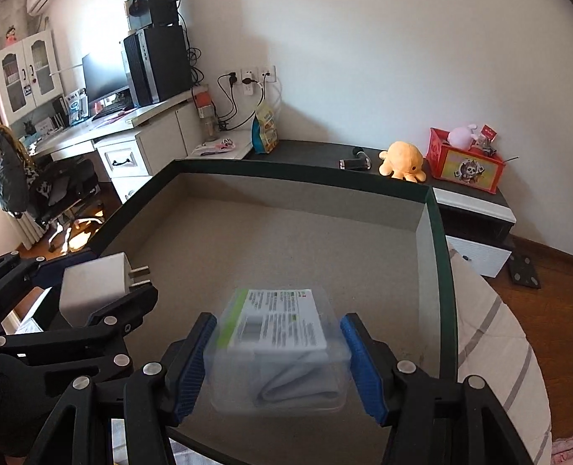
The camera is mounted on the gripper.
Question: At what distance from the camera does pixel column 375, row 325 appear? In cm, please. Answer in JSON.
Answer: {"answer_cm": 17.0}

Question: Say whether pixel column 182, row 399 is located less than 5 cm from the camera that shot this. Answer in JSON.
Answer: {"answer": false}

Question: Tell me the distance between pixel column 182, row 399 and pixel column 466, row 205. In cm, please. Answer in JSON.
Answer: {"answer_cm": 104.8}

